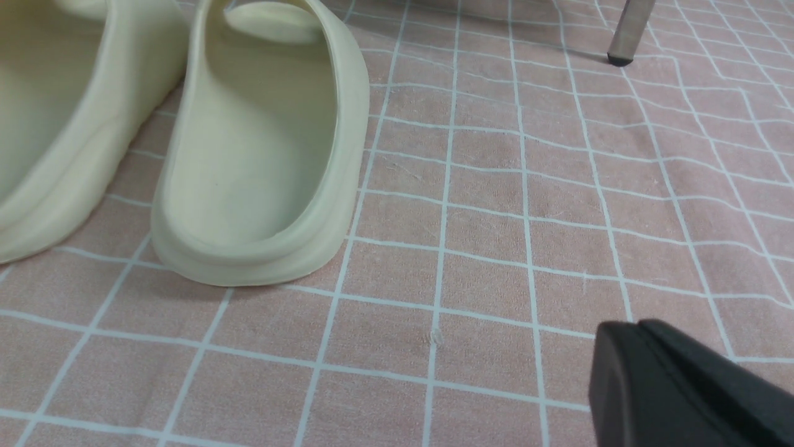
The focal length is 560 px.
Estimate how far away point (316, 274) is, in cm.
28.3
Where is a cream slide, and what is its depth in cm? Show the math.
Pixel: (252, 212)
Opposite edges: (176, 122), (360, 164)
Apparent size = √((360 - 176)² + (164 - 122)²) = 189 px
Actual size ≈ 9.7 cm
Depth = focal length × actual size / apparent size = 560 × 9.7 / 189 = 28.7 cm
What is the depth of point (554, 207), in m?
0.344
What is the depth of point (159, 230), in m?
0.260
